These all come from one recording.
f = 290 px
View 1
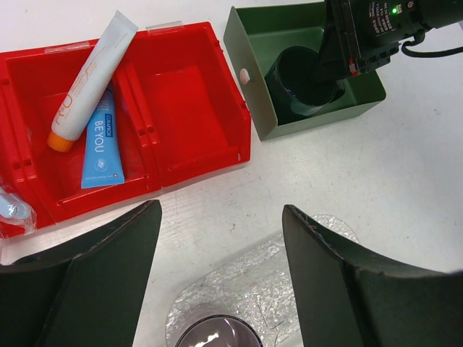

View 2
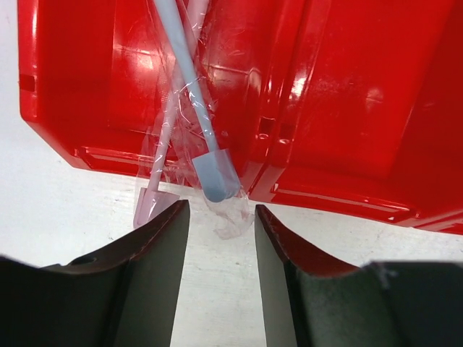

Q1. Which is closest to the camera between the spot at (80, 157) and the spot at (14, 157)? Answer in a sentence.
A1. The spot at (80, 157) is in front.

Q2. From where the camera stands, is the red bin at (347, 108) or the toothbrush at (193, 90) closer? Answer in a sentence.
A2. It looks like the toothbrush is nearer.

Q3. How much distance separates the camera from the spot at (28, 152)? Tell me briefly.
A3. Around 219 mm.

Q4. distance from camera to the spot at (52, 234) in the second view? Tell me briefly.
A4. Maybe 240 mm.

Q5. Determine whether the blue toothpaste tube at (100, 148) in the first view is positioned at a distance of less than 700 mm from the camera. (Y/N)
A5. Y

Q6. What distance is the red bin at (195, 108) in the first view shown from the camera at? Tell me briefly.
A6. About 407 mm from the camera.

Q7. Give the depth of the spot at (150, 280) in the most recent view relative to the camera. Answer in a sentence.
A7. I'd estimate 84 mm.

